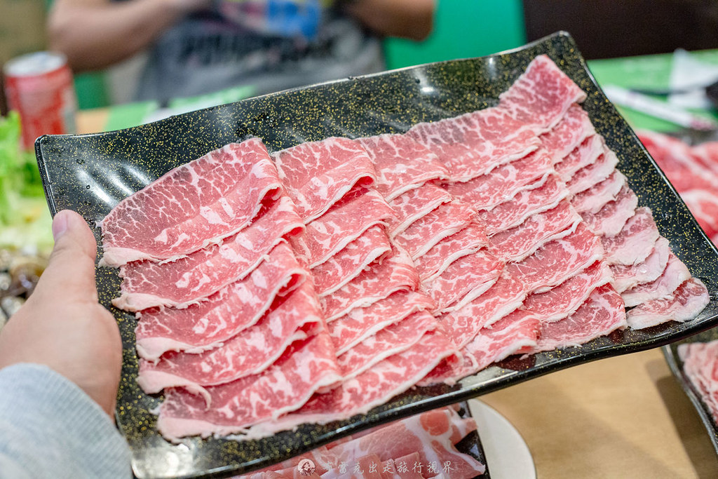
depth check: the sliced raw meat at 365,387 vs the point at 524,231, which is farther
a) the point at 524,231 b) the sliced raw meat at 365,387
a
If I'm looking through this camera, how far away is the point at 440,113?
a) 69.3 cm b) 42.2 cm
a
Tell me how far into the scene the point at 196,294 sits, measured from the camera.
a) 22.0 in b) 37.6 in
a
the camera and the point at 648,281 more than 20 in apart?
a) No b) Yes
b
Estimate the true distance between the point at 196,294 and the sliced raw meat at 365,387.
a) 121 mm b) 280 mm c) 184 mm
a
